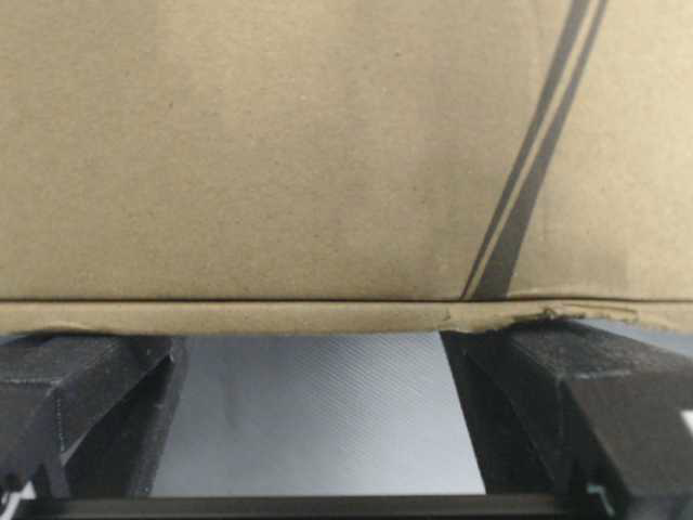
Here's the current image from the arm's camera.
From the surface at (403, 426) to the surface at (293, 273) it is 82mm.
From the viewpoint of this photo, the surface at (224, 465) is 185mm away.
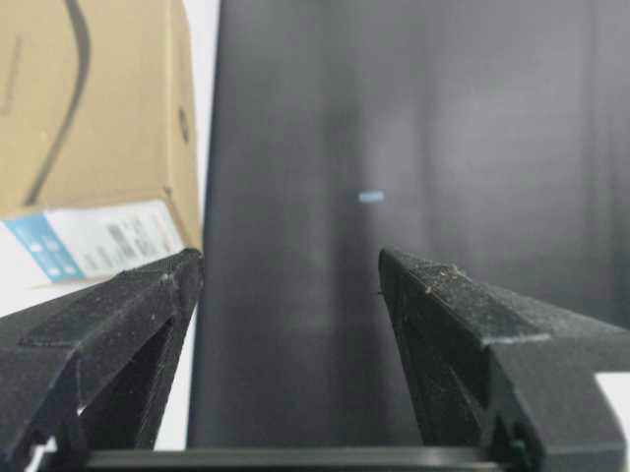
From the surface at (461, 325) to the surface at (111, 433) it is 73mm.
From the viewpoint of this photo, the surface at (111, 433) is 124mm away.
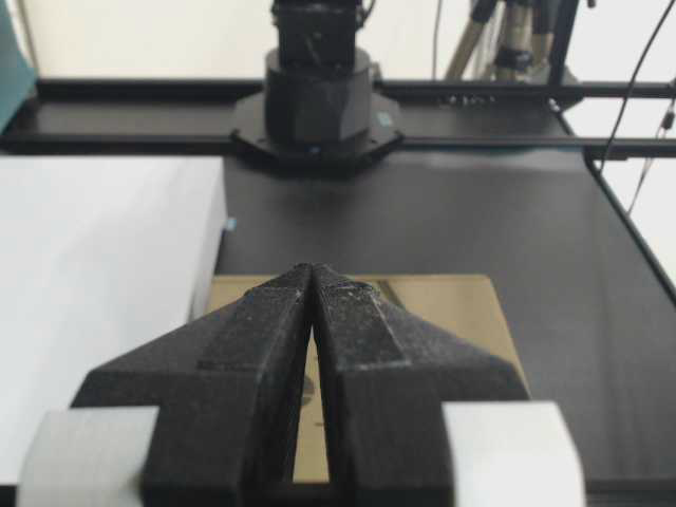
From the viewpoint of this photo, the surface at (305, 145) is 696mm away.
